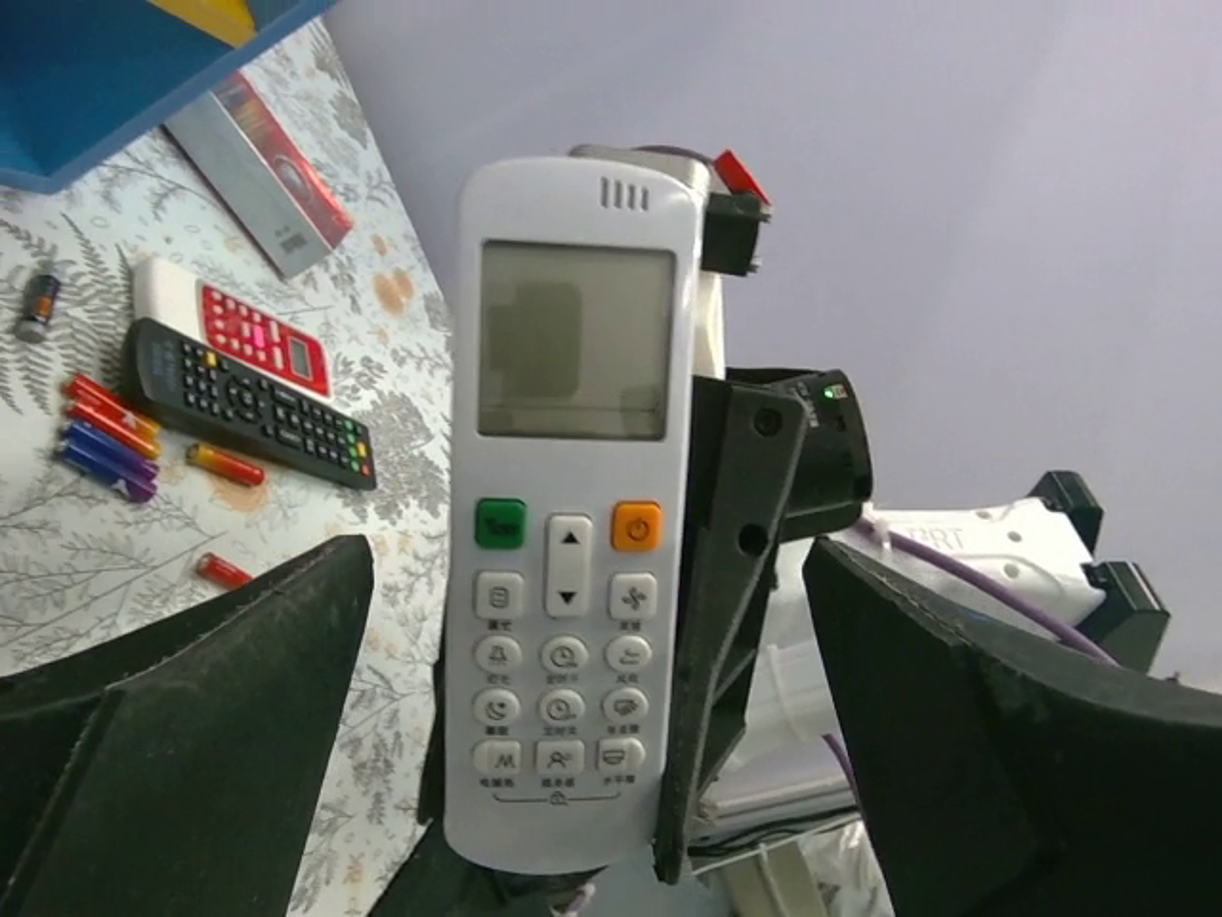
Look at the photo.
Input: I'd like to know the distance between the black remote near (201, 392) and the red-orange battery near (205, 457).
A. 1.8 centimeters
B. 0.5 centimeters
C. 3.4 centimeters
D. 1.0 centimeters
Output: C.
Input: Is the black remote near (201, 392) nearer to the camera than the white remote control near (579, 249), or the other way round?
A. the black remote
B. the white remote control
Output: B.
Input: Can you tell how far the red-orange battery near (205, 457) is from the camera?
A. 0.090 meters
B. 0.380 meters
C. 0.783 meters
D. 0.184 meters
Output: B.
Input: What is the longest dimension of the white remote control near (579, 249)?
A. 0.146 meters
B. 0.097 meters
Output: A.
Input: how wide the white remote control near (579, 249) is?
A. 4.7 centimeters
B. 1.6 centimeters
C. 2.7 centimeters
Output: A.
